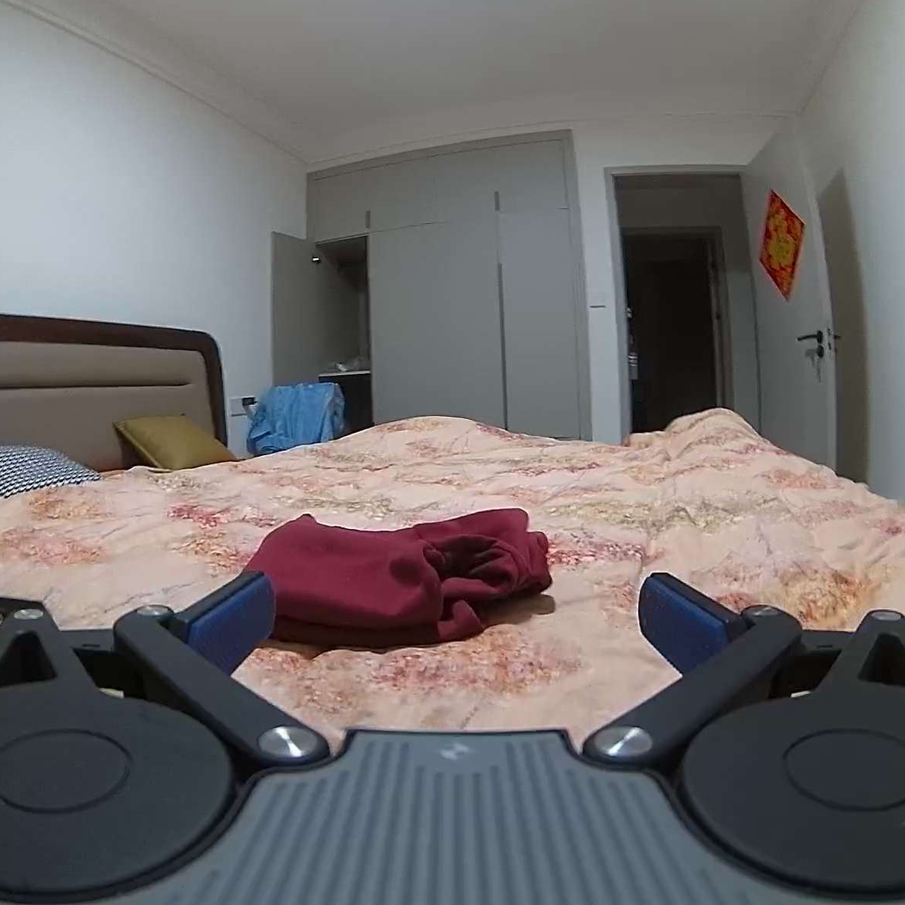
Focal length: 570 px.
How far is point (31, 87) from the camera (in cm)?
148.3
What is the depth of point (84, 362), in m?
1.743
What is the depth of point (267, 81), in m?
2.684
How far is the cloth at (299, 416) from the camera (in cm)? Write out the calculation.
Actual span ≈ 52.5 cm
Opposite edges: (251, 422), (343, 412)
Span in the image = sqrt((343 - 251)^2 + (422 - 412)^2) = 93 px
Depth = focal length * actual span / span in the image = 570 * 52.5 / 93 = 321.8 cm
